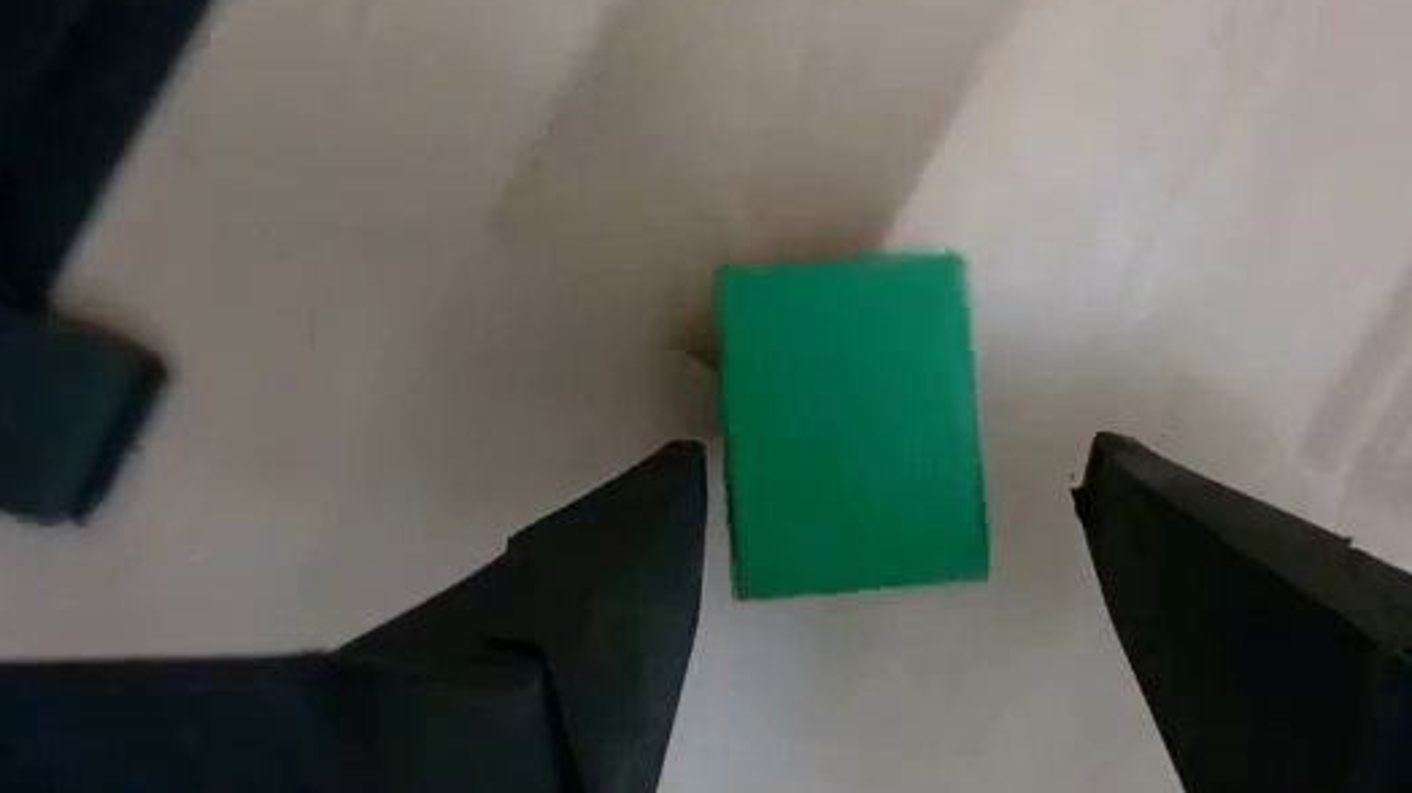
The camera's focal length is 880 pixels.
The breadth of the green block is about 1 inch.
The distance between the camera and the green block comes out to 4 inches.
